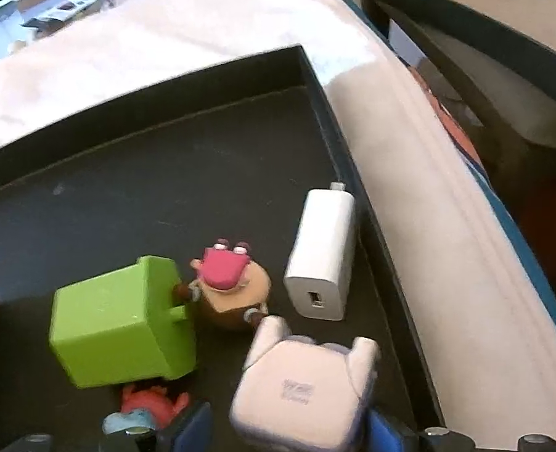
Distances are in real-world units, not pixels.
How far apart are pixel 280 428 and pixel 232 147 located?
192 mm

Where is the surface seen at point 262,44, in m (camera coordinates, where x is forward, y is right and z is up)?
(0.342, -0.013, 0.144)

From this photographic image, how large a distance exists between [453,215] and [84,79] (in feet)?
1.15

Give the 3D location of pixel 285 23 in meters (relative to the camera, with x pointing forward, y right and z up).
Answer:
(0.355, 0.005, 0.168)

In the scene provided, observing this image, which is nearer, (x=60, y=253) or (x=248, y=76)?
(x=60, y=253)

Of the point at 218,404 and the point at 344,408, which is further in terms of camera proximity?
the point at 218,404

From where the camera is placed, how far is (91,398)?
188mm

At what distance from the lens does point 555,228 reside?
0.39 m

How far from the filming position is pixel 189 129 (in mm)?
294

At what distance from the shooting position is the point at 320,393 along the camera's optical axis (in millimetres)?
119

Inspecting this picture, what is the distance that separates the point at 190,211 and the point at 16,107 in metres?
0.29

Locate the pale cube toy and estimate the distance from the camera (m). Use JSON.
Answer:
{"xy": [304, 393], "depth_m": 0.120}

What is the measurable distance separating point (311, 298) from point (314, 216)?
0.03 m

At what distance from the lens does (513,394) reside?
15.1 centimetres

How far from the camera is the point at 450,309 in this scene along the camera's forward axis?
177 mm

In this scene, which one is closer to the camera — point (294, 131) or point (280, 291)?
point (280, 291)

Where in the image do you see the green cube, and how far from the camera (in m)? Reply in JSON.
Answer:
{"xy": [122, 324], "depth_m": 0.158}

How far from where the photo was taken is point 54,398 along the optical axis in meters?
0.19

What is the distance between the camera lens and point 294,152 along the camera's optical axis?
10.35 inches
